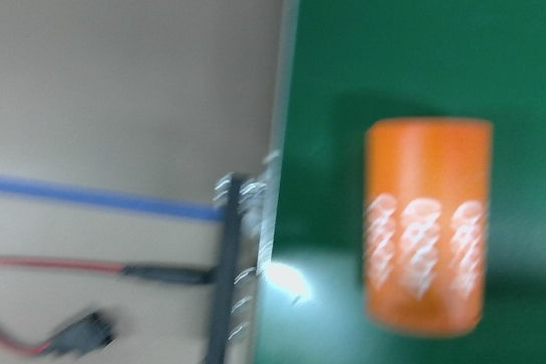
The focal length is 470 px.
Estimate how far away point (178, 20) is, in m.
0.268
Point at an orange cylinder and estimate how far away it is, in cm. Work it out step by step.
Location: (428, 164)
Opposite edges: (364, 223), (486, 229)
Span in the image = √((486 − 364)² + (229 − 223)²) = 122 px
True span ≈ 5.1 cm
Depth = focal length × true span / span in the image = 470 × 5.1 / 122 = 19.6 cm
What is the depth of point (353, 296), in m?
0.217
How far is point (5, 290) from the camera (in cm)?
28.8
